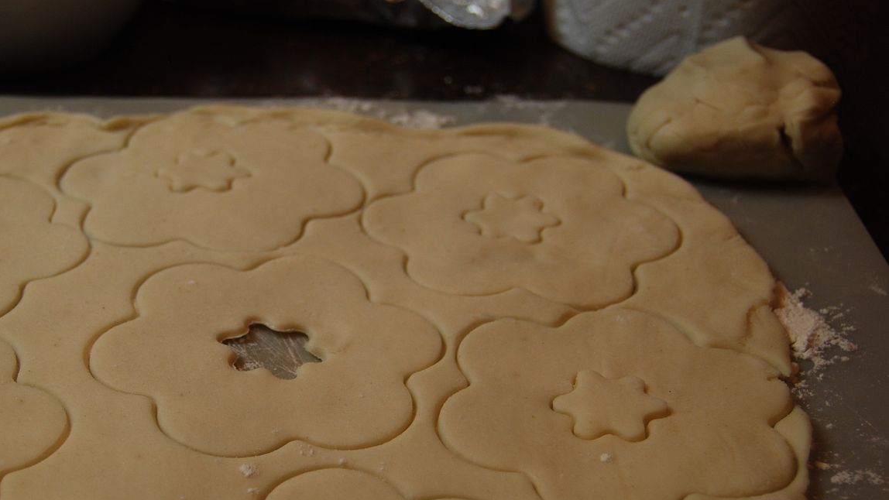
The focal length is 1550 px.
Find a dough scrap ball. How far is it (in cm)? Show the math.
Location: (740, 116)
Opposite edges: (630, 116), (835, 114)
Size in the image = sqrt((835 - 630)^2 + (116 - 114)^2) = 205 px
Physical size ≈ 5.7 cm
Depth = focal length * physical size / size in the image = 1550 * 5.7 / 205 = 43.1 cm
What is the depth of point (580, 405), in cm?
35.8
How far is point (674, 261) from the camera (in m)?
0.403
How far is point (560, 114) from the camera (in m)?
0.466
